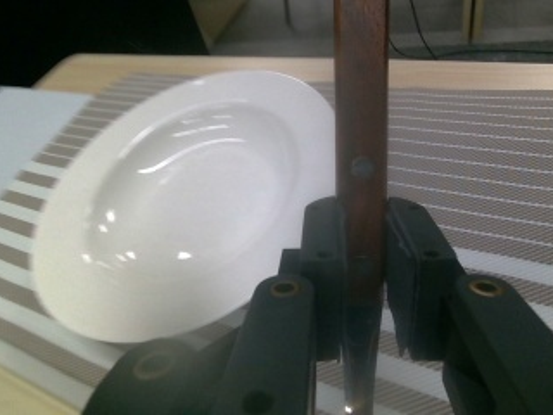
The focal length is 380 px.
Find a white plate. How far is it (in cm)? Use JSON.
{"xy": [171, 218], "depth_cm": 26.3}
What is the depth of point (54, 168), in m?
0.340
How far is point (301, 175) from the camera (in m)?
0.229
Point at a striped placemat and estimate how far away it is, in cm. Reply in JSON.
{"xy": [484, 146], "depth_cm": 24.6}
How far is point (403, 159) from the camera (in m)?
0.253
